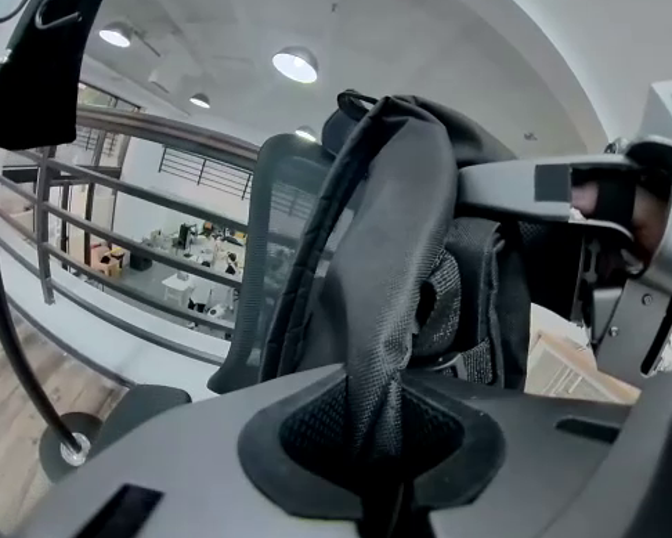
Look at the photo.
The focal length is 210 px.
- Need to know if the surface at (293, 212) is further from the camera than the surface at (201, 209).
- No
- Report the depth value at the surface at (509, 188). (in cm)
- 8.1 centimetres
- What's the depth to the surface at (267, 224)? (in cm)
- 35.3 centimetres
